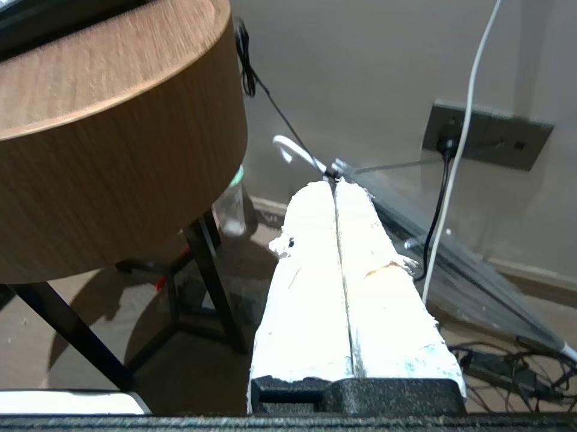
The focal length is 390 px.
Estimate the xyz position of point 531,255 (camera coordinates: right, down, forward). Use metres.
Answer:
(0.473, 0.077, 0.743)

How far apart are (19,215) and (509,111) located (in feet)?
1.964

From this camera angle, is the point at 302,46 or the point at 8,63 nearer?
the point at 8,63

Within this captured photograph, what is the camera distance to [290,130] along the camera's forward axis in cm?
73.8

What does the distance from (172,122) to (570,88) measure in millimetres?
503

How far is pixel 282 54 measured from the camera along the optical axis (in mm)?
621

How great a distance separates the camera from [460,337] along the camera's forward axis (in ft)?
2.448

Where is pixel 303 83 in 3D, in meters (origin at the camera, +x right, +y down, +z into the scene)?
(0.023, -0.220, 0.647)

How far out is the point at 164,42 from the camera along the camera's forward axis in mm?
343

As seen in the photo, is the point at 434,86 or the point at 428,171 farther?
the point at 428,171

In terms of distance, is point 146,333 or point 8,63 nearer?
point 8,63

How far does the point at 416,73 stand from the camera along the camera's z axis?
0.562 metres

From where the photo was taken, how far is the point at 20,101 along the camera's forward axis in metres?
0.296

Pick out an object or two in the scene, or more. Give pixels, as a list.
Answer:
- floor cables (514, 372)

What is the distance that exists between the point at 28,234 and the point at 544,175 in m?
0.684

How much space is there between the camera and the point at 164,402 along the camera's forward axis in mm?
712

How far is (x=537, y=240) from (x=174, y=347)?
723 mm

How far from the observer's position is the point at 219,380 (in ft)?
2.392
